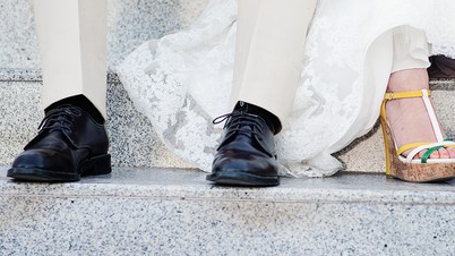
1. I'm about to grab the black dress shoe at (63,148). How wide is it, in m? Just the number.
0.11
2. Estimate the distance from the camera to the black sock at (80,104). (Unit: m) Just the number.
1.98
3. what depth is the black dress shoe at (63,148) at
(Unit: m) Just the number.
1.88
